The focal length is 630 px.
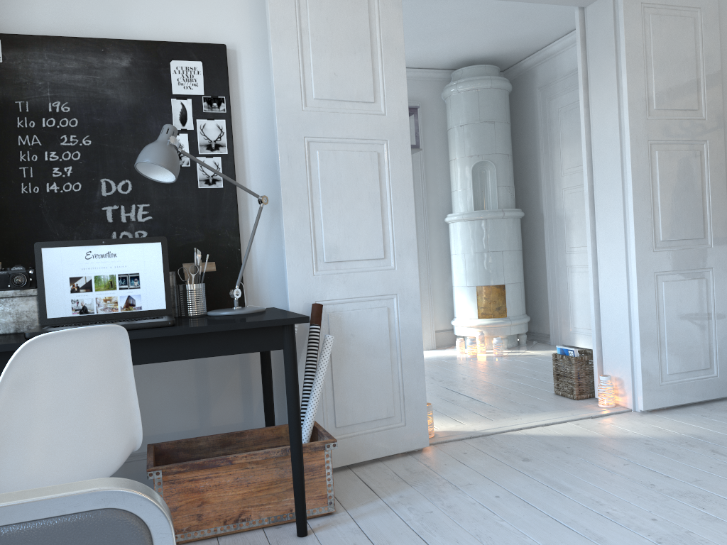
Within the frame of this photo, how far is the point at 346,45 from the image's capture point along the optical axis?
283 cm

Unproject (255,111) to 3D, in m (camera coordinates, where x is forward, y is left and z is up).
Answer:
(2.82, 0.49, 0.77)

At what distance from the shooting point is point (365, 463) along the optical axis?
9.54ft

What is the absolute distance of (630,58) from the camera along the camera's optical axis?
3.37m

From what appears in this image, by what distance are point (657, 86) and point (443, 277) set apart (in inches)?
130

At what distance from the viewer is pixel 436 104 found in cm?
642

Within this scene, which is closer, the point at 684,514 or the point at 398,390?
the point at 684,514

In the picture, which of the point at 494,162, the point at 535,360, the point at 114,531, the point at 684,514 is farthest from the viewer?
the point at 494,162

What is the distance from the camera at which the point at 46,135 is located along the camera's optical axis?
2.50 metres

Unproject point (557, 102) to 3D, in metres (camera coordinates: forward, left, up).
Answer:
(5.81, -1.79, 1.68)

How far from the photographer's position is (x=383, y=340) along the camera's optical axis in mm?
2915

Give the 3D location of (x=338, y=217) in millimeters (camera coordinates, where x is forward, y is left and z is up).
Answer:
(2808, 112, 297)

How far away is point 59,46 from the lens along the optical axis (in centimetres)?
251

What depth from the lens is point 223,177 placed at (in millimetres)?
2485

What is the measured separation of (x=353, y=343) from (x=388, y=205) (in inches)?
26.0

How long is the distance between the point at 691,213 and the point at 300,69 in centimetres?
231

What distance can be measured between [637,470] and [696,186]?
1.77 meters

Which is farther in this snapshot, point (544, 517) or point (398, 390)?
point (398, 390)

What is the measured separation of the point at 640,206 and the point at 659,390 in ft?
3.33

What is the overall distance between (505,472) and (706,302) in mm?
1744

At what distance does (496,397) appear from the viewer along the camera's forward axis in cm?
407

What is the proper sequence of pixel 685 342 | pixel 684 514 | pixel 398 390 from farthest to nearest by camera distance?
pixel 685 342
pixel 398 390
pixel 684 514
